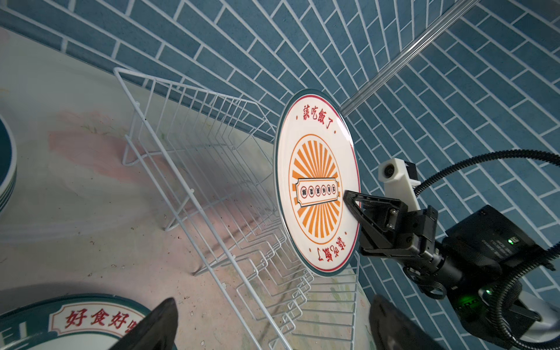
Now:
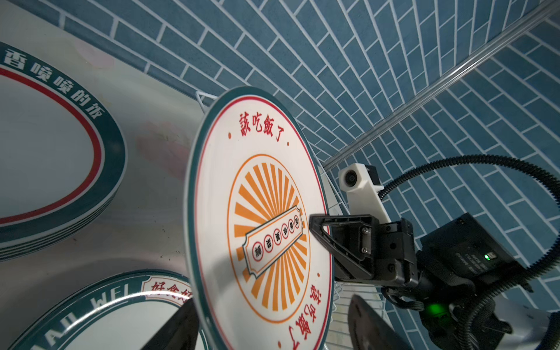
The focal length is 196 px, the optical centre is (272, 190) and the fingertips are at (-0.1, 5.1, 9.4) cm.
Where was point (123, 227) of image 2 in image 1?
[28, 247]
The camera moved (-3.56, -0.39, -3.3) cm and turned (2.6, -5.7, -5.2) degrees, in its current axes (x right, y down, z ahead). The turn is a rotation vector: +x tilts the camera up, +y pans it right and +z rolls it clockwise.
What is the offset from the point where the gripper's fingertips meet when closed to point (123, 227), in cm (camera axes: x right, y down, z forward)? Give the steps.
Same point in image 1: (28, 247)
Lens distortion: small
With the camera's turn undone = (28, 247) rotated by (-2.6, 5.7, 5.2) degrees = (66, 231)
Shift in x = 66 - 123 = -57 px
Pixels from centre = 66 - 272 = -206 px
Depth = (focal length * move right - pixels from centre * move ahead) / shift = (196 * (-3.56) - (-206) * (-3.3)) / (-57) = (-697.76 - 679.8) / (-57) = -1377.56 / (-57) = 24.2 cm
Right of the camera ~ -18.4 cm
Down from the camera ~ 4.2 cm
Offset = (right, down, depth) - fingertips = (-18.4, 4.2, 24.2) - (-0.1, 5.1, 9.4) = (-18.3, -0.9, 14.8) cm
Between the fingers? no
